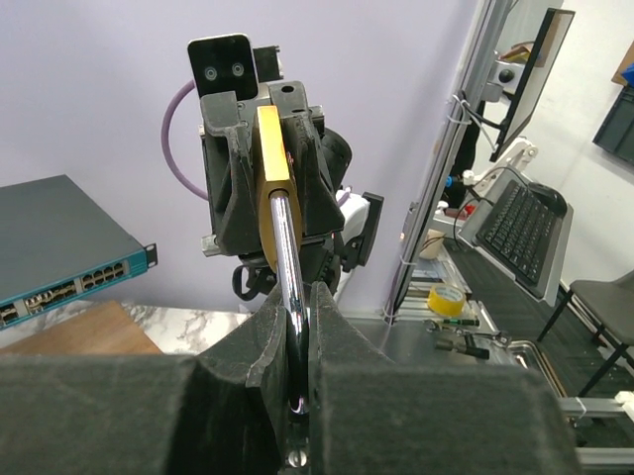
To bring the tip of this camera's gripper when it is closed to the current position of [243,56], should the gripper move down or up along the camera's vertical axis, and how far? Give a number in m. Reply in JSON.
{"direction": "up", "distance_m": 0.138}

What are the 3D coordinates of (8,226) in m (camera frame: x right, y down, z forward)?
(-0.461, -0.024, 0.568)

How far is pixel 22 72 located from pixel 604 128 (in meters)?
2.788

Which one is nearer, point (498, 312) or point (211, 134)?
point (211, 134)

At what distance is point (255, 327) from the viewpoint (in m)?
0.098

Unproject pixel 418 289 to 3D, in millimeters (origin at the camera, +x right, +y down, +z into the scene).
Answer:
(282, 135, 1108)

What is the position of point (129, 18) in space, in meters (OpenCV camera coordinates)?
(-0.293, -0.346, 0.591)

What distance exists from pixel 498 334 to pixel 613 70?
2.223 meters

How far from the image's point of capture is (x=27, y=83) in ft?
2.085

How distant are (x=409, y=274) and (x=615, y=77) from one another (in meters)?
2.263

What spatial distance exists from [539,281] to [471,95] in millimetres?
336

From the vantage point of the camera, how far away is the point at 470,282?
100.10 inches

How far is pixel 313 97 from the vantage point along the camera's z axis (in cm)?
68.9

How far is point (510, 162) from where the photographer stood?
1.327 m

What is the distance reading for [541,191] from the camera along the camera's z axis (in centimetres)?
87.8

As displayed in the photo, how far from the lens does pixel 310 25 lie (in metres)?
0.620

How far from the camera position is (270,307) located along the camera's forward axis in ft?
0.377

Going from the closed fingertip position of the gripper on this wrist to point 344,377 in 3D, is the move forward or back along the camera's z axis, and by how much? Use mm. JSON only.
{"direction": "back", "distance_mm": 116}

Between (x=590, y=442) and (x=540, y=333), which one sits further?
(x=540, y=333)

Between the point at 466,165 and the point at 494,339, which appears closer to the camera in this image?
the point at 494,339

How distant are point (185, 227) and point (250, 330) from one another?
778 mm

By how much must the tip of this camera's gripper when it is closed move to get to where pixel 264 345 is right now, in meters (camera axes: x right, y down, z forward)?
(-0.006, 0.004, -0.063)

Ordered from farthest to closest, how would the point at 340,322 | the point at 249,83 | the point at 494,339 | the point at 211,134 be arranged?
the point at 494,339 → the point at 249,83 → the point at 211,134 → the point at 340,322

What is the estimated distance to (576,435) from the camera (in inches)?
31.39

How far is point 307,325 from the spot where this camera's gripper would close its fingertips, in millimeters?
47

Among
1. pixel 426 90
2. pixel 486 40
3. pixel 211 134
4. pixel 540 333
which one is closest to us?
pixel 211 134

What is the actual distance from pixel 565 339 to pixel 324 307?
2592 mm
